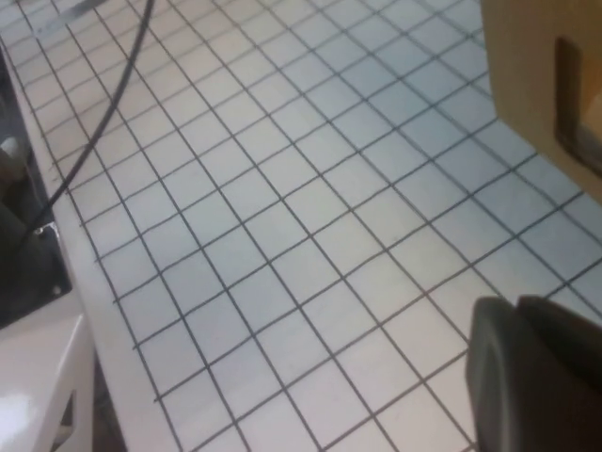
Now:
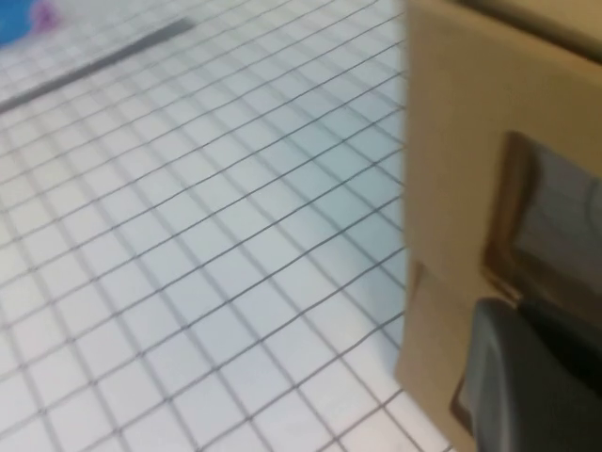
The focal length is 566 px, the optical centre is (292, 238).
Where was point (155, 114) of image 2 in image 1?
out of view
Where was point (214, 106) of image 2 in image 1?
out of view
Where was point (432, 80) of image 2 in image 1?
out of view
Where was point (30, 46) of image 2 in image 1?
out of view
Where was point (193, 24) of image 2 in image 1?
out of view
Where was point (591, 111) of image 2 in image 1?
out of view
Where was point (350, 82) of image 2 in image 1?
out of view
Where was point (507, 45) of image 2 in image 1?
out of view
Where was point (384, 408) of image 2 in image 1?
out of view
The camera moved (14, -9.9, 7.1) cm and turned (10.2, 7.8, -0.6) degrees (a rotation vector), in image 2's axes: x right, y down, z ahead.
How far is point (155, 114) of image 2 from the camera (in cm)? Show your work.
Same point in image 1: out of view, so can't triangulate
Depth ≈ 66.6 cm
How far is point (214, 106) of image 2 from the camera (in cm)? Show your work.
Same point in image 1: out of view, so can't triangulate
Depth ≈ 66.3 cm
